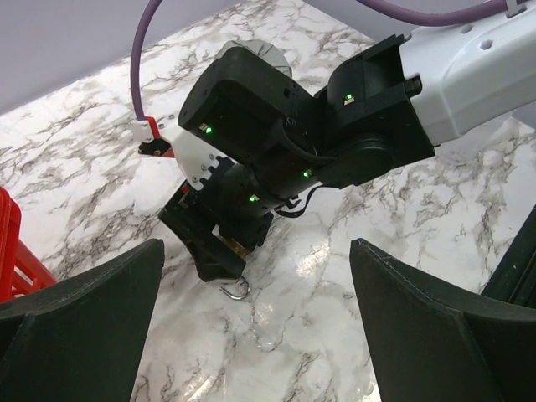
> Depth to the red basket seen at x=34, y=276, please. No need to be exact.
23 cm.
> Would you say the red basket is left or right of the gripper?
Left.
